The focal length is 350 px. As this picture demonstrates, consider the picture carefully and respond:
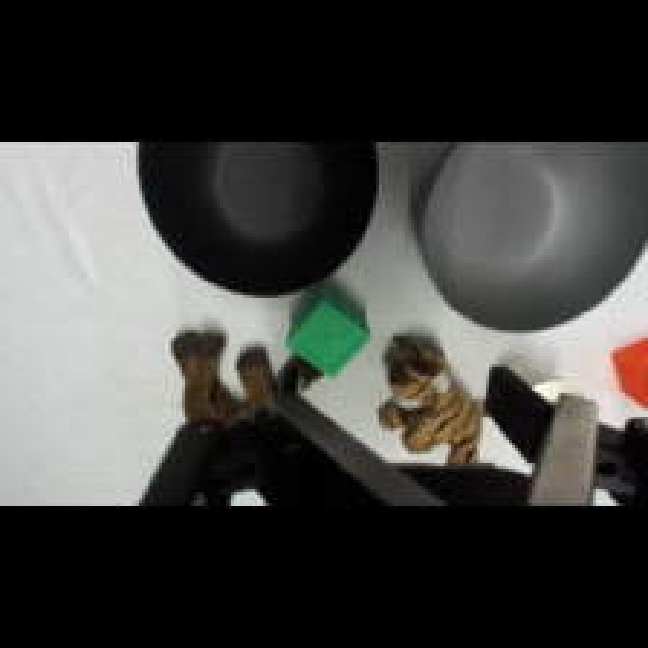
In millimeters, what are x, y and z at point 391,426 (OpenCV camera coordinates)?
(71, 106, 375)

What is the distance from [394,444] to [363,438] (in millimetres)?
38

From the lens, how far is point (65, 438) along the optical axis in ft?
1.338

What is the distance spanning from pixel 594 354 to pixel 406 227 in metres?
0.245

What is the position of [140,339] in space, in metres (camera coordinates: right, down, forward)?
(-0.192, 0.012, 0.364)

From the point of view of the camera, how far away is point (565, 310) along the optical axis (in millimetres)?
293

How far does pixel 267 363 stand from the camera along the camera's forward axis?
1.192 feet

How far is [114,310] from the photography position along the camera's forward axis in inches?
13.90

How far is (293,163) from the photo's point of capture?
304 millimetres

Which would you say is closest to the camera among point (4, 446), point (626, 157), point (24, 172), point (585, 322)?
point (626, 157)

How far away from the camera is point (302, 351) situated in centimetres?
31.7

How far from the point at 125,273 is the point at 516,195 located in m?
0.371

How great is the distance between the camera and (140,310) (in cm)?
35.3

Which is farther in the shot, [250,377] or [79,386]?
[79,386]

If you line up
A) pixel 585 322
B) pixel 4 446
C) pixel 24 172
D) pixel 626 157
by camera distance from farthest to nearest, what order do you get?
1. pixel 4 446
2. pixel 585 322
3. pixel 24 172
4. pixel 626 157

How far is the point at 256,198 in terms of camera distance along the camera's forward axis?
1.030ft

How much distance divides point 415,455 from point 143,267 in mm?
361

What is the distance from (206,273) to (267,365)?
122mm

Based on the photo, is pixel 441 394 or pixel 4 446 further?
pixel 4 446

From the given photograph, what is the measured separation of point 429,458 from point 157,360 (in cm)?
32.9

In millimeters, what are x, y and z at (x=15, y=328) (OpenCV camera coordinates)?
(-318, 0, 359)

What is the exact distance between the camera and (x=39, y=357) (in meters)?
0.371

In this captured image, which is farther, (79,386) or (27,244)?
(79,386)
